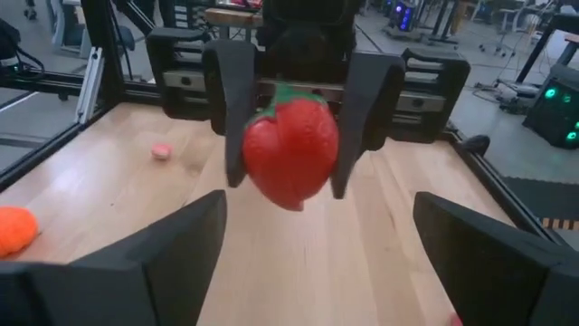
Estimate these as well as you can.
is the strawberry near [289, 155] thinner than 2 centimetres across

Nope.

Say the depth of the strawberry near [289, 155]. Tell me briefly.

The strawberry near [289, 155] lies at roughly 0.116 metres from the camera.

